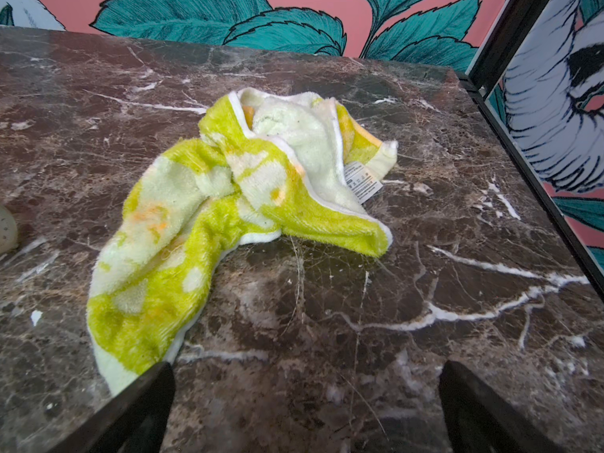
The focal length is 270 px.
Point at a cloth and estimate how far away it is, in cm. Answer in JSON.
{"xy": [240, 186], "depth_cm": 17.0}
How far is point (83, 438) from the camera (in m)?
0.062
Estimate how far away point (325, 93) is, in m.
0.299
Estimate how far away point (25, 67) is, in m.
0.273
